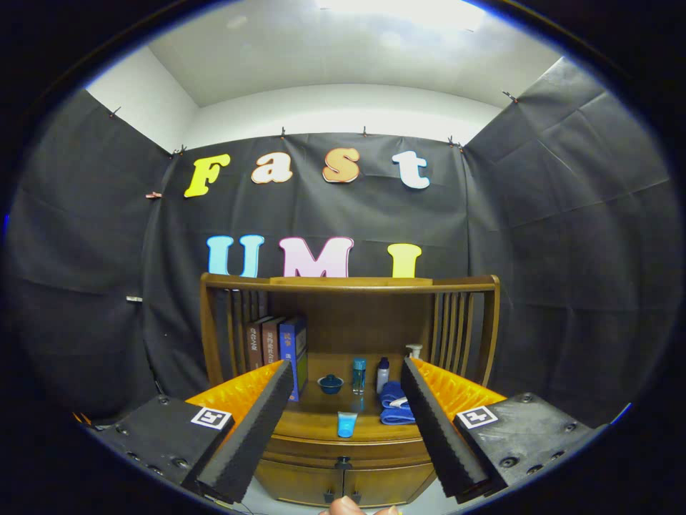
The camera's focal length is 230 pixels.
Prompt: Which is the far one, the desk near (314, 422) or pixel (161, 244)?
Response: Pixel (161, 244)

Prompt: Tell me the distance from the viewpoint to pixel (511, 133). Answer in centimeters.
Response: 78.1 cm

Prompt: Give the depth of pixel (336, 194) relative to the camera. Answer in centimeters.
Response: 116.5 cm

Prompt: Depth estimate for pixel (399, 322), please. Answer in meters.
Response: 0.680 m

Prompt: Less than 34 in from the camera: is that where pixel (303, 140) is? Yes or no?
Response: No

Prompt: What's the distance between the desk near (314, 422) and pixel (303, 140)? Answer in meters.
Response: 1.551 m

